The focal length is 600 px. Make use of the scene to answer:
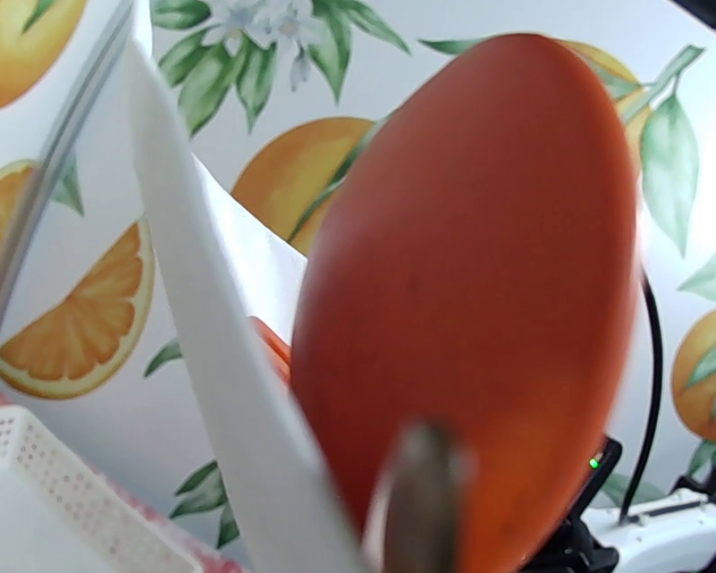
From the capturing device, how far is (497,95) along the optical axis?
85mm

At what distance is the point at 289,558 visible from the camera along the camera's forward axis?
0.063m

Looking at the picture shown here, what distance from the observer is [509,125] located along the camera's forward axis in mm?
81

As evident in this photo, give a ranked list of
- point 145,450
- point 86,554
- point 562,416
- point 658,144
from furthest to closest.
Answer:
point 145,450
point 658,144
point 86,554
point 562,416

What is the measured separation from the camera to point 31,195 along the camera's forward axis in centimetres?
74.1

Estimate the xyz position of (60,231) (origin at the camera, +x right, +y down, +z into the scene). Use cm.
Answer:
(-41.8, -8.1, 76.8)

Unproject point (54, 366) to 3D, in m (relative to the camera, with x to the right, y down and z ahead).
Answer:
(-0.439, 0.110, 0.785)

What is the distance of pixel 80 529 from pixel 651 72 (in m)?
0.872

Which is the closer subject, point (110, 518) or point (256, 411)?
point (256, 411)

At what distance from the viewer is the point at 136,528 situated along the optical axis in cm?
56.2

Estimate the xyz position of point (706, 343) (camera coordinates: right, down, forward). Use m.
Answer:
(0.445, 0.069, 0.676)

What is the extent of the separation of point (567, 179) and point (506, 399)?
0.091ft

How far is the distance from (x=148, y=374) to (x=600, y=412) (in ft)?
2.546

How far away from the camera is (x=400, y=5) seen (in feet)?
2.269

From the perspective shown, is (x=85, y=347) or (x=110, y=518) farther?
(x=85, y=347)

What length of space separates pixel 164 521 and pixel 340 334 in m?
0.736

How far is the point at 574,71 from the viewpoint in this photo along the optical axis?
76mm

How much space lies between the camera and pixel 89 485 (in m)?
0.579

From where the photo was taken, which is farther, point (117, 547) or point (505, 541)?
point (117, 547)

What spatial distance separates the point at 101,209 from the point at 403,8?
1.546 feet

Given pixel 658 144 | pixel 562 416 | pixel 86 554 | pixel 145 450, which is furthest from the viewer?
pixel 145 450

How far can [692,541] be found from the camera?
14.90 inches
